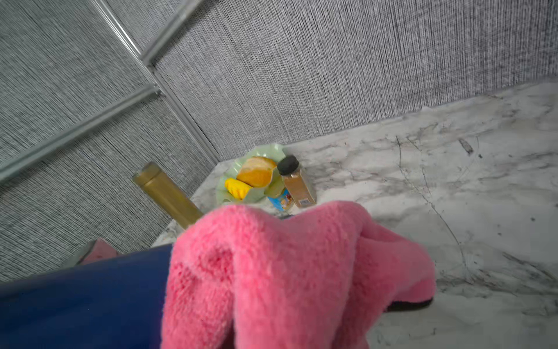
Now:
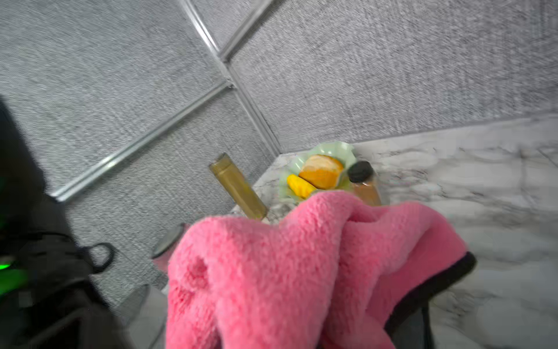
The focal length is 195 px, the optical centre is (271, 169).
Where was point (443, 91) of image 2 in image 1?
[348, 97]
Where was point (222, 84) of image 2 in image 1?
[147, 90]
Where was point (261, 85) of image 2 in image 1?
[193, 92]
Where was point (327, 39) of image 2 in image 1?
[253, 50]
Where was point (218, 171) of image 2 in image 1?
[145, 182]
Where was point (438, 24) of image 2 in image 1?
[338, 43]
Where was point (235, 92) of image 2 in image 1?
[164, 99]
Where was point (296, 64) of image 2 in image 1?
[227, 71]
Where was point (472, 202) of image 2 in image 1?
[372, 181]
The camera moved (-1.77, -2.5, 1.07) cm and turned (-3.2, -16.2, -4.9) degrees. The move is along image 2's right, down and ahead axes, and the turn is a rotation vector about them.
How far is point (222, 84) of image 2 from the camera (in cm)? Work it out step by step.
Same point in image 1: (147, 90)
Lens distortion: small, but non-square pixels can throw off triangulation
Depth by eye ≈ 79.6 cm
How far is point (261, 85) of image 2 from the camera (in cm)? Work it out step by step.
Same point in image 1: (193, 92)
Lens distortion: small
With the camera's turn undone = (193, 92) rotated by (3.2, 16.2, 4.9) degrees = (258, 81)
Shift in y = 81 - 85 = -4 px, too small to triangulate
Depth by eye ≈ 80.9 cm
